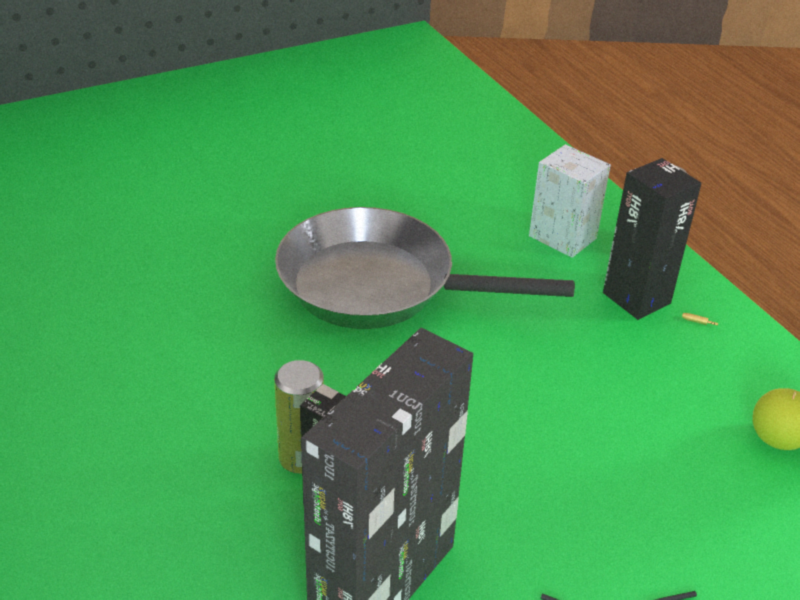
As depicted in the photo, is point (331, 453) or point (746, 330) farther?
point (746, 330)

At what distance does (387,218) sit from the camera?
1561mm

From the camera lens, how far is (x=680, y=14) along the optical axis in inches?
143.17

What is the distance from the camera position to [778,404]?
1.254 m

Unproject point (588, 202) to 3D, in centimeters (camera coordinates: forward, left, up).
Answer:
(151.8, -26.4, 13.7)

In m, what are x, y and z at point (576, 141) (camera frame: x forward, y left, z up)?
(3.189, -0.520, 0.467)

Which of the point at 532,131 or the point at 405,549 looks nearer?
the point at 405,549

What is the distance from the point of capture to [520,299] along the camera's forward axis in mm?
1486

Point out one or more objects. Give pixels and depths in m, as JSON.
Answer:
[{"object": "pan", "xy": [380, 268], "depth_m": 1.522}]

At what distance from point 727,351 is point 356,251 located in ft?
1.729

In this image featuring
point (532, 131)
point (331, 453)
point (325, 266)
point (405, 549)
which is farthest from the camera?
point (532, 131)

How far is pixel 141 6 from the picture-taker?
1.853 meters

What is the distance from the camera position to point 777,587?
113.5 cm

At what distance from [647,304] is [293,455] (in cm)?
53.8

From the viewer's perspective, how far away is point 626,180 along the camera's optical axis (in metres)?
1.380

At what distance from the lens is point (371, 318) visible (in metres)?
1.394

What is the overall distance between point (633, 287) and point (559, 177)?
18.9 centimetres

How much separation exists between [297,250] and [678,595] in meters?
0.698
